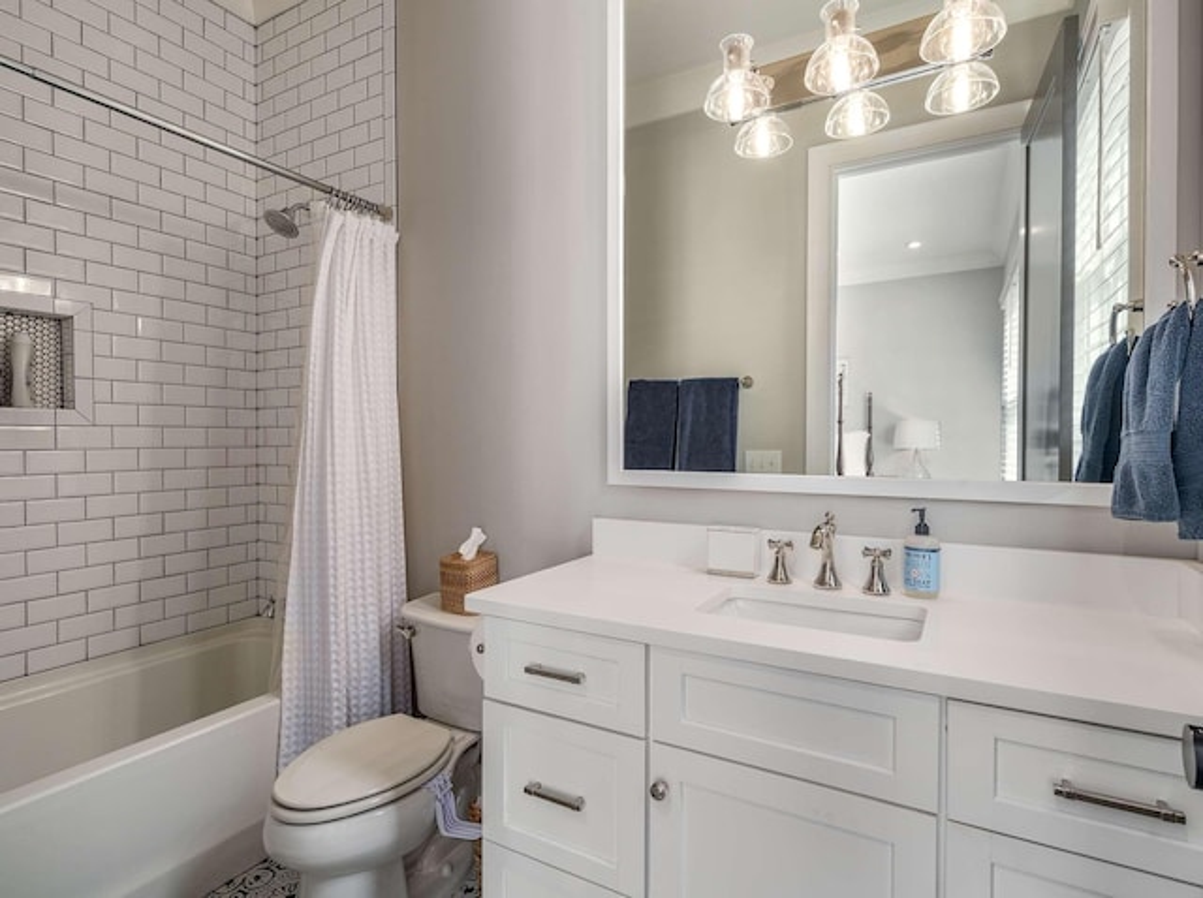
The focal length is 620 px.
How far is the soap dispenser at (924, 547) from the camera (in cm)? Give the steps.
Edge pixels: (921, 506), (921, 598)
Physical size ≈ 18.6 cm
Apparent size = 598 - 506 = 92 px
Depth = focal length * physical size / apparent size = 620 * 18.6 / 92 = 125.3 cm
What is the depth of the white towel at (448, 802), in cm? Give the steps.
Edge pixels: (438, 774), (478, 840)
Physical size ≈ 18.1 cm
Apparent size = sqrt((478 - 438)^2 + (840 - 774)^2) = 77 px
Depth = focal length * physical size / apparent size = 620 * 18.1 / 77 = 145.7 cm
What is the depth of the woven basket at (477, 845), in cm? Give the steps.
Edge pixels: (475, 797), (475, 897)
Physical size ≈ 25.7 cm
Apparent size = 897 - 797 = 100 px
Depth = focal length * physical size / apparent size = 620 * 25.7 / 100 = 159.3 cm
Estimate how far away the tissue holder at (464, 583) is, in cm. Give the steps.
Edge pixels: (458, 552), (458, 615)
Physical size ≈ 18.3 cm
Apparent size = 615 - 552 = 63 px
Depth = focal length * physical size / apparent size = 620 * 18.3 / 63 = 180.1 cm
